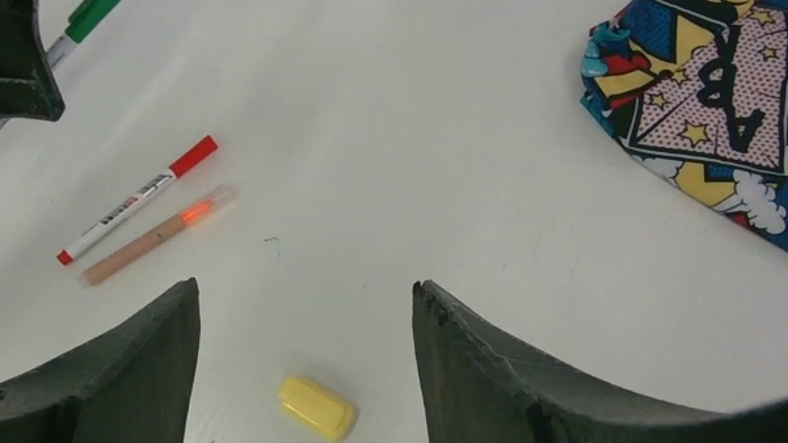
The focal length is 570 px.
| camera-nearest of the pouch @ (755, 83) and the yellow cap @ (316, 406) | yellow cap |
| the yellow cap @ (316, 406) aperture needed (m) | 0.024 |
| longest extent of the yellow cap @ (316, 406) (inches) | 1.9 |
